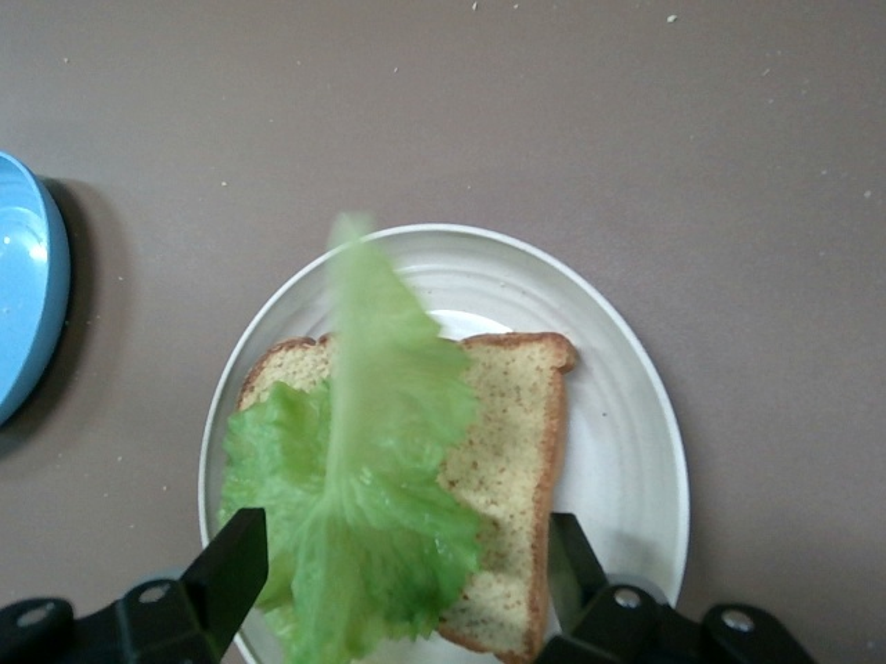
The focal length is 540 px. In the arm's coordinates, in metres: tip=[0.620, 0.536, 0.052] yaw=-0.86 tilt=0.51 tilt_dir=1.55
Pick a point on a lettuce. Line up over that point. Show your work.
Lettuce: at (374, 549)
Where the gripper would land: (426, 524)
Offset right in the picture: about -0.016 m
Offset up in the picture: about -0.008 m
Picture right, in the arm's axes = (cos(yaw), sin(yaw)) = (cos(-0.86), sin(-0.86)) = (0.652, -0.758)
Picture up, in the arm's axes = (-sin(yaw), cos(yaw)) = (0.758, 0.652)
Move = offset right * picture right + offset up * picture up = -0.016 * (0.652, -0.758) + (-0.008) * (0.758, 0.652) = (-0.016, 0.007) m
Goal = tip + move = (0.620, 0.536) + (-0.016, 0.007) = (0.604, 0.543) m
Length of the move = sqrt((-0.016)^2 + 0.007^2) = 0.017 m
Lined up already (within 0.02 m)? 0.017 < 0.02, so yes
